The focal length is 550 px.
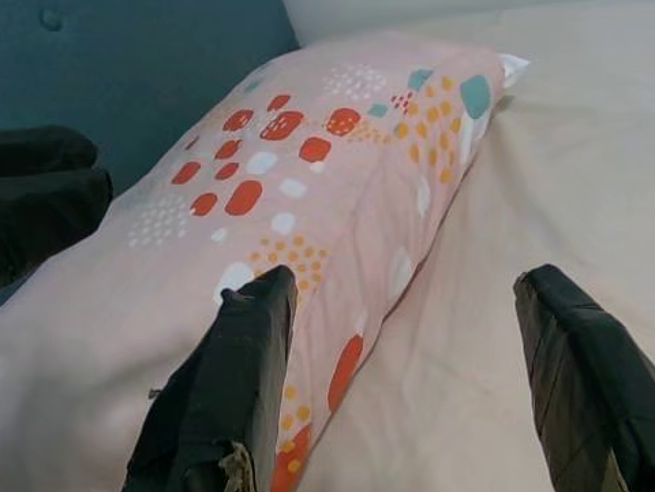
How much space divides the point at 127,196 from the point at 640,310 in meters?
0.438

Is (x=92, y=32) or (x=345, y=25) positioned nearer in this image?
(x=92, y=32)

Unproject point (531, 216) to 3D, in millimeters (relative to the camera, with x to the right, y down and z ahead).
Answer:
(192, -28, 511)

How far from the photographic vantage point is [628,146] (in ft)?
1.748

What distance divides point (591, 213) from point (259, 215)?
300 mm

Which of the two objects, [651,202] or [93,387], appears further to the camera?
[651,202]

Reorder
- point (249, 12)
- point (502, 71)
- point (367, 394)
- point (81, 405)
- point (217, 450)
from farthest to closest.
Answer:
point (249, 12), point (502, 71), point (367, 394), point (81, 405), point (217, 450)

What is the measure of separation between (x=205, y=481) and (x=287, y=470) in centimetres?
33.6

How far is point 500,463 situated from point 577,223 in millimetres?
231

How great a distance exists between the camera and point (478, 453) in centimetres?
38.2

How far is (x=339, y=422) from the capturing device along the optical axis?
17.09 inches

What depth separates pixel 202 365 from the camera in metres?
0.075

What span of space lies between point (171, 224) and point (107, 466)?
6.69 inches

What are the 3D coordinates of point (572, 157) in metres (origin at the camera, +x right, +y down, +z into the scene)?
(0.249, -0.089, 0.547)

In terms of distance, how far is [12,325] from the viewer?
1.388 feet

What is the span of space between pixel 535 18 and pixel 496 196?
39.3cm

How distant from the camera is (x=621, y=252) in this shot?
45.2cm

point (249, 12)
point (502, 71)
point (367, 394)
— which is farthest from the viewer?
point (249, 12)

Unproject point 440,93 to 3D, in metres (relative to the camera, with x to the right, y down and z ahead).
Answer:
(0.104, -0.140, 0.498)

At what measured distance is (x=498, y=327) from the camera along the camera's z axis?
17.46 inches

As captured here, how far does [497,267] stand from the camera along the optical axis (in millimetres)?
484

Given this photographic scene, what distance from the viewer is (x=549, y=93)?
2.077 feet

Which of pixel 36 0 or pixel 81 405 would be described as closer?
pixel 81 405
